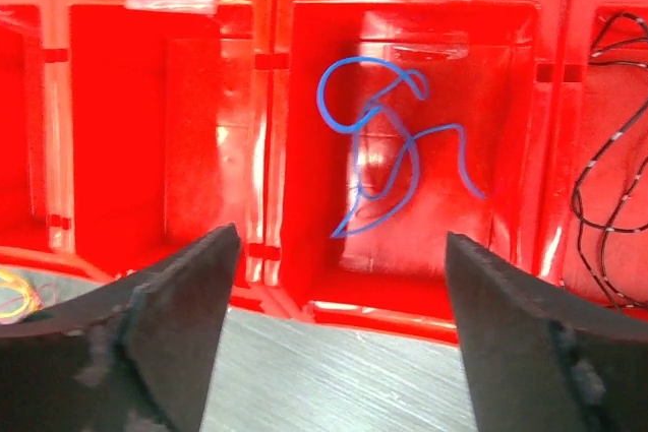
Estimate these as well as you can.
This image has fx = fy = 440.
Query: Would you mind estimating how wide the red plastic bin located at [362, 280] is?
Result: Best guess: 11.8 cm.
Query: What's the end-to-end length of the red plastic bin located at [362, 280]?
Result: My estimate is 16.7 cm.
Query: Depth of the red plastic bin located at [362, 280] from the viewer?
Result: Looks like 27.4 cm.
